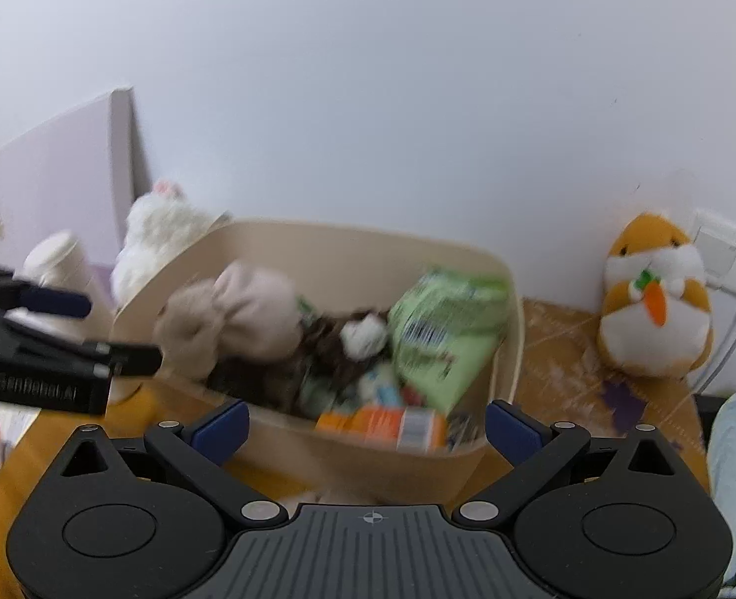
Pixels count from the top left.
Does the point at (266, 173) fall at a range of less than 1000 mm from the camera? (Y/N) Y.
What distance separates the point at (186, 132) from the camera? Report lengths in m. The depth is 0.444 m.
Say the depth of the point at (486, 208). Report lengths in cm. Roughly 39.1 cm.
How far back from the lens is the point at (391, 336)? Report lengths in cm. Close to 29.9 cm.
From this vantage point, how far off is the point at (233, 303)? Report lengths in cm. Approximately 24.1 cm.
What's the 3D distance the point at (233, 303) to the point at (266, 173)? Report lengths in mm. Somewhere around 271 mm.
